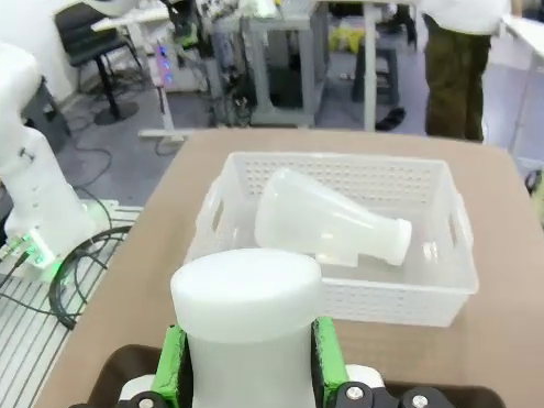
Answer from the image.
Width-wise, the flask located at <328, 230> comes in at eight centimetres.
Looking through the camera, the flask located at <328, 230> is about forty-three centimetres away.
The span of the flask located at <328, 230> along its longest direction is seventeen centimetres.
